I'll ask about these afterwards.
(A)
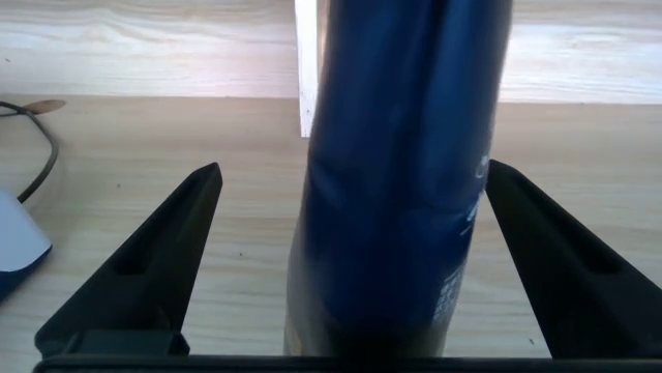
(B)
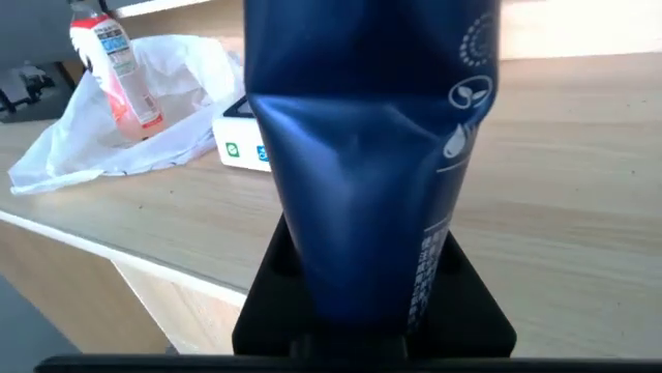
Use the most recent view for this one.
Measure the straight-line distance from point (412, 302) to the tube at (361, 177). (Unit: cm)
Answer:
3.1 cm
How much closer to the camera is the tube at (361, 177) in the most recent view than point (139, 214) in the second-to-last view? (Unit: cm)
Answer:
21.3 cm
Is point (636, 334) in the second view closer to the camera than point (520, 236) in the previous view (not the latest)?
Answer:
no
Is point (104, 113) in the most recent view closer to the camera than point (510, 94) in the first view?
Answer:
no
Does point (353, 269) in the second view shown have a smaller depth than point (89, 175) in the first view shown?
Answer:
yes
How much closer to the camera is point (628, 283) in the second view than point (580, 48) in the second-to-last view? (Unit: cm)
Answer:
14.5 cm
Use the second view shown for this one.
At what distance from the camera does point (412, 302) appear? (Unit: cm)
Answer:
6.7 cm
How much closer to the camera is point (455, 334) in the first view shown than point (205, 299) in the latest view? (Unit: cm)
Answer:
7.7 cm
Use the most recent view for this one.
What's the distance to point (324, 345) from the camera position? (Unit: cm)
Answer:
6.5 cm
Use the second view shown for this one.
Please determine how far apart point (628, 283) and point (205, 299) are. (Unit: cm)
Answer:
27.5 cm
